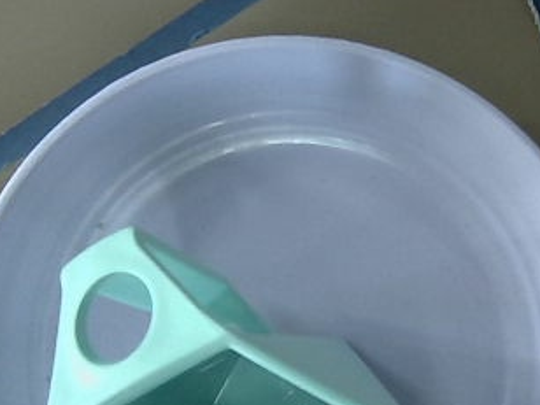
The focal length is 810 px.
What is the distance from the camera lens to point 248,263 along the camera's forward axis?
264 mm

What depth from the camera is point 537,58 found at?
0.256 m

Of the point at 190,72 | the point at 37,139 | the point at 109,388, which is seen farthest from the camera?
the point at 37,139

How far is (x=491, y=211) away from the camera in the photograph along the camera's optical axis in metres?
0.247

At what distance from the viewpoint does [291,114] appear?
25.6 cm

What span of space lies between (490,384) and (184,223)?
111 mm

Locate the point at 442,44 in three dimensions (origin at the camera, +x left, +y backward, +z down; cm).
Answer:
(-5.5, -26.0, -5.0)

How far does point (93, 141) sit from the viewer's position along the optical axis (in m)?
0.252

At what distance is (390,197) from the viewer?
10.12 inches

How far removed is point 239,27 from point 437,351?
12.2 centimetres

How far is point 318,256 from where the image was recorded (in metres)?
0.261

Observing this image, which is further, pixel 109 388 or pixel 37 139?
pixel 37 139

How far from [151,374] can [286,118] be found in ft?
0.382

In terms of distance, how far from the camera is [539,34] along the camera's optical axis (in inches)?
10.09

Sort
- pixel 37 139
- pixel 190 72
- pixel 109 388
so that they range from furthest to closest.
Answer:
pixel 37 139 → pixel 190 72 → pixel 109 388

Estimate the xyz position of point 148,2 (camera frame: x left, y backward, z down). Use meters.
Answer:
(0.038, -0.273, -0.063)

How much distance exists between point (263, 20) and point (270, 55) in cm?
2.9

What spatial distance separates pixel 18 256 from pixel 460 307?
13.7 centimetres

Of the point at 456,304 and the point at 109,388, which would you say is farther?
the point at 456,304

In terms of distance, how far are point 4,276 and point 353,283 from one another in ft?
0.350

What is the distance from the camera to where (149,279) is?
170 millimetres

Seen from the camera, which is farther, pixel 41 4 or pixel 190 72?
pixel 41 4

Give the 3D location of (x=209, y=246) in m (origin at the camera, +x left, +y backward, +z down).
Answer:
(0.019, -0.265, 0.014)
